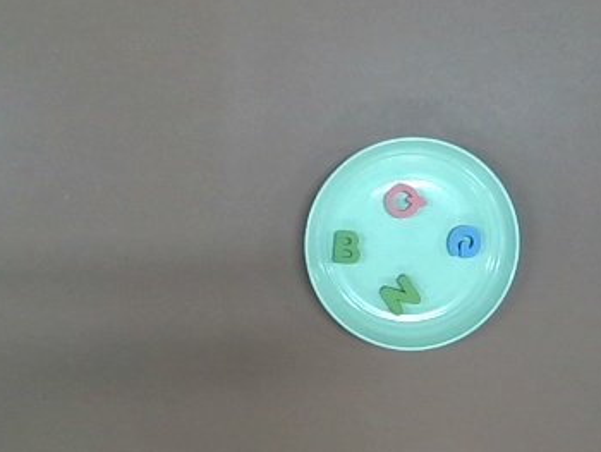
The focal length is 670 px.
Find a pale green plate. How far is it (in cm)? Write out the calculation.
Position in the image: (411, 275)
Edges: (336, 319), (487, 168)
Size in the image = √((487 − 336)² + (319 − 168)²) = 214 px
True size ≈ 19.7 cm
Depth = focal length × true size ÷ size in the image = 670 × 19.7 ÷ 214 = 61.7 cm
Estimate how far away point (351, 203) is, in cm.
62.8
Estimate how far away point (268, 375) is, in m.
0.653
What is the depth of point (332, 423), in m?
0.659
